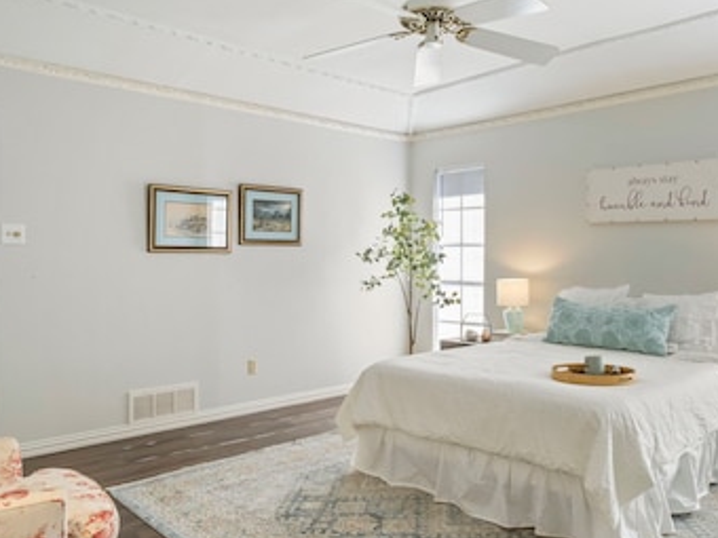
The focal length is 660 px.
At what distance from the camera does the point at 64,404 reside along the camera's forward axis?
4.36 meters

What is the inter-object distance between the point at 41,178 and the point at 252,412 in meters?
2.28

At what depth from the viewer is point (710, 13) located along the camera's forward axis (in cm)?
354

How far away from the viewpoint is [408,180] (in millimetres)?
6523

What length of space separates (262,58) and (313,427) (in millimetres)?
2634

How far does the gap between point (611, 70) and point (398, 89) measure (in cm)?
169

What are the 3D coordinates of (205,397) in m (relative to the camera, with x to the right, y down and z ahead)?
(-1.15, 0.97, 5.03)

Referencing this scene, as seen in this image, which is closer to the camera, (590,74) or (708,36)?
(708,36)

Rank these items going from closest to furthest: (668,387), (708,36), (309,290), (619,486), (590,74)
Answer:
(619,486) → (668,387) → (708,36) → (590,74) → (309,290)

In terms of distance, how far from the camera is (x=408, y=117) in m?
6.06

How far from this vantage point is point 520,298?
517cm

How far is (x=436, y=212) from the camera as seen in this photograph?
633cm

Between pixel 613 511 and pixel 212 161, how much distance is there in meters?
3.73

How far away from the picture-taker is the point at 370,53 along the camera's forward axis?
450 centimetres

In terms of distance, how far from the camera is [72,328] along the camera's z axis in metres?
4.41

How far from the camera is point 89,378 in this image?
447cm

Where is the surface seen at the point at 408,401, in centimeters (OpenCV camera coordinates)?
(27, 71, 349)

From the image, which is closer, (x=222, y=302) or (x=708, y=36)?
(x=708, y=36)

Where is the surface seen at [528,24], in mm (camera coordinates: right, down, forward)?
(1007, -1444, 3829)

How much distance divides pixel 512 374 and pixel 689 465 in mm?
944

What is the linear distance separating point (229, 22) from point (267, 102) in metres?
1.37

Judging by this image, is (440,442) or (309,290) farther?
(309,290)

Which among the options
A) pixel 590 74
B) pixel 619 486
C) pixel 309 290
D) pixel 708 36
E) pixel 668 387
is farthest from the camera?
pixel 309 290
